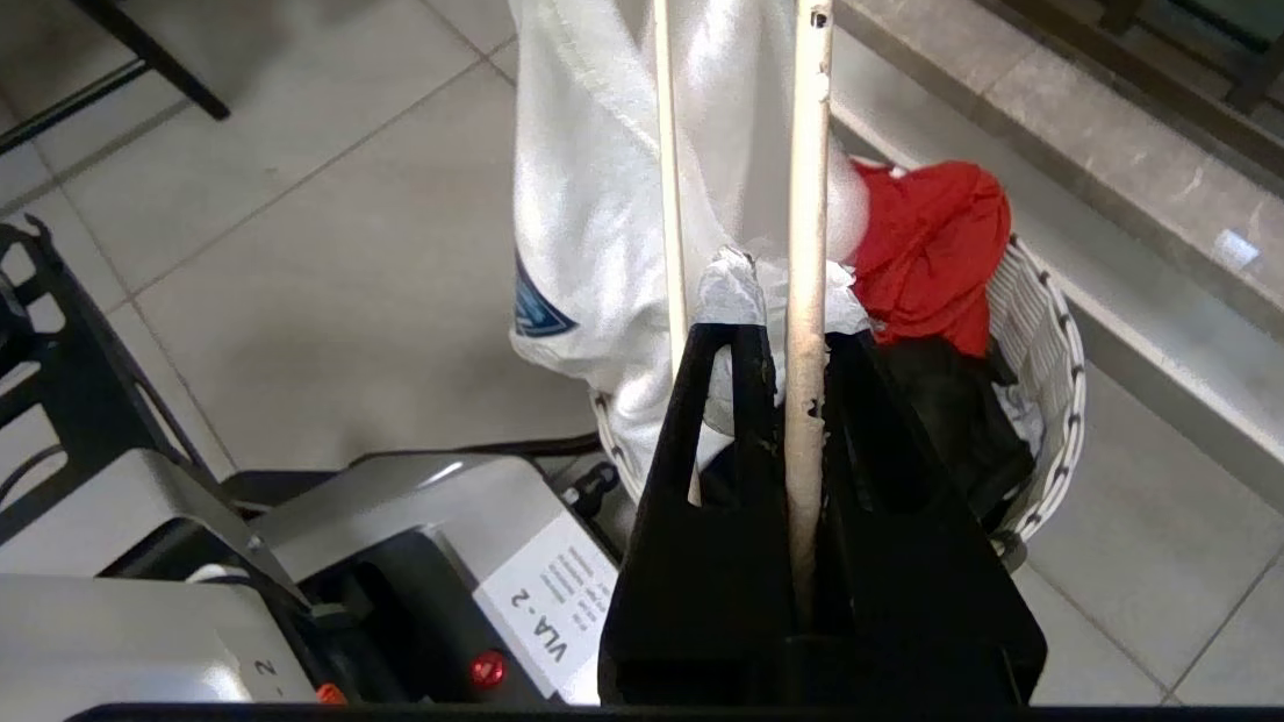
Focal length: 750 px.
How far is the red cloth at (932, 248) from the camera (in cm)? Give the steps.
Real size ≈ 13.1 cm
Edge pixels: (930, 334), (935, 166)
Size in pixels = √((935 - 930)² + (334 - 166)²) = 168 px
Distance from the camera = focal length · real size / size in pixels = 750 · 13.1 / 168 = 58.5 cm
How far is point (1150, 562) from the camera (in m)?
0.785
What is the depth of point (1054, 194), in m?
0.763
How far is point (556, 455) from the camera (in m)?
0.897
